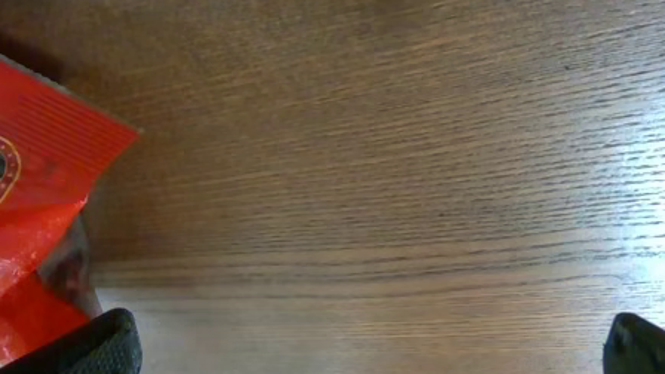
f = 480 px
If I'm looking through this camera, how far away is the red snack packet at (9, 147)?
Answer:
~6.2 inches
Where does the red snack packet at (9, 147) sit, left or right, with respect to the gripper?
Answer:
left
